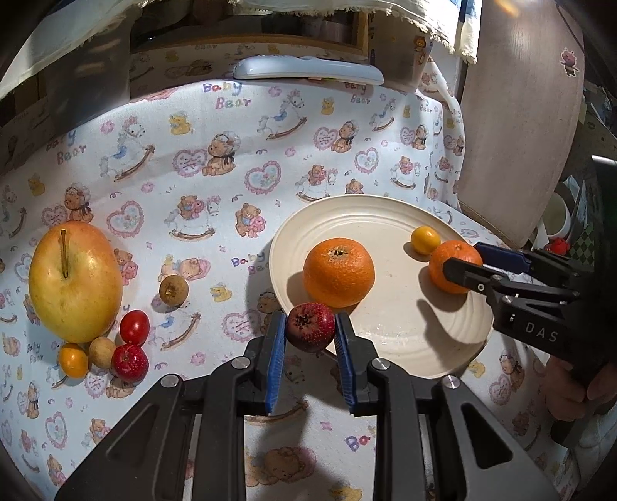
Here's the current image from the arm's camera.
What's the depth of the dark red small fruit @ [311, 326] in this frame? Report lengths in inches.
4.3in from the camera.
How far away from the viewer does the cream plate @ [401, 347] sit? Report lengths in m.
Around 0.147m.
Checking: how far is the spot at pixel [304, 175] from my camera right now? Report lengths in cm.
Its depth is about 23.2cm.
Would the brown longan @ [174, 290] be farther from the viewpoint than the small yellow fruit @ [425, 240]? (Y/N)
N
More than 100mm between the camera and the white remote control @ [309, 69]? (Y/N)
Y
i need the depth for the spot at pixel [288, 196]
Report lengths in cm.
The depth is 23.6cm.
